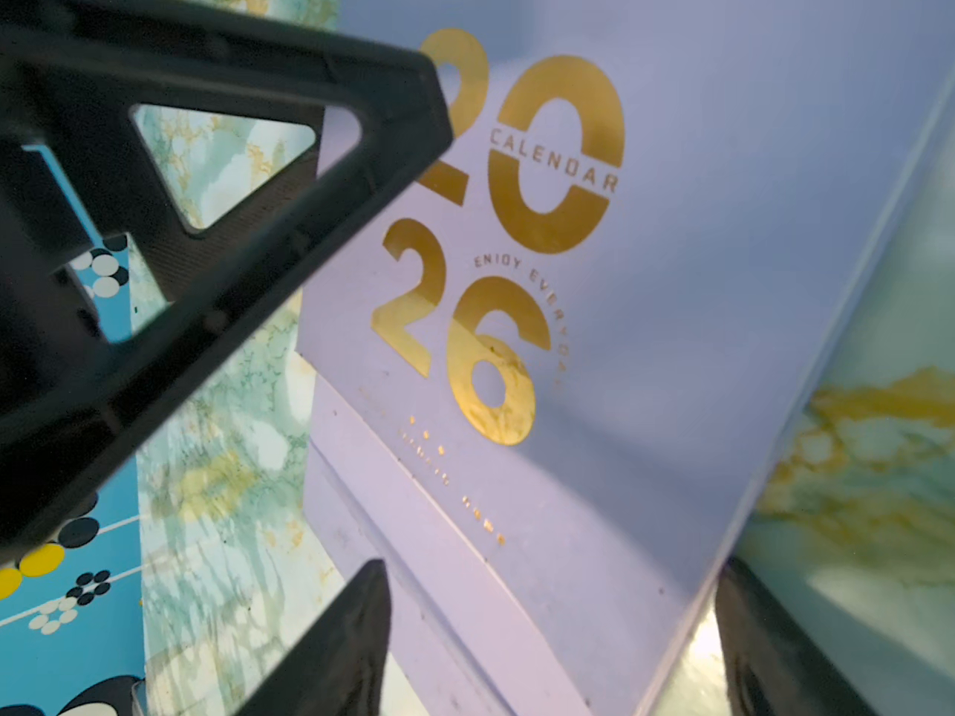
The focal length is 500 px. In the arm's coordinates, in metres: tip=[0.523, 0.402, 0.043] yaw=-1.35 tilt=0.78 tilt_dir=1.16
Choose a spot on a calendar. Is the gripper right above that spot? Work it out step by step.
Calendar: at (549, 568)
Going straight down, the gripper lands at: (596, 546)
Gap right in the picture ≈ -0.014 m
Gap up in the picture ≈ -0.010 m
Picture right, in the arm's axes = (cos(yaw), sin(yaw)) = (cos(-1.35), sin(-1.35)) = (0.219, -0.976)
Picture up, in the arm's axes = (-sin(yaw), cos(yaw)) = (0.976, 0.219)
Move = gap right · picture right + gap up · picture up = -0.014 · (0.219, -0.976) + (-0.010) · (0.976, 0.219) = (-0.013, 0.011) m
Target = tip + move = (0.523, 0.402) + (-0.013, 0.011) = (0.510, 0.413) m
Distance to move = √((-0.013)² + 0.011²) = 0.017 m
Lined up (within 0.02 m)? 0.017 < 0.02, so yes
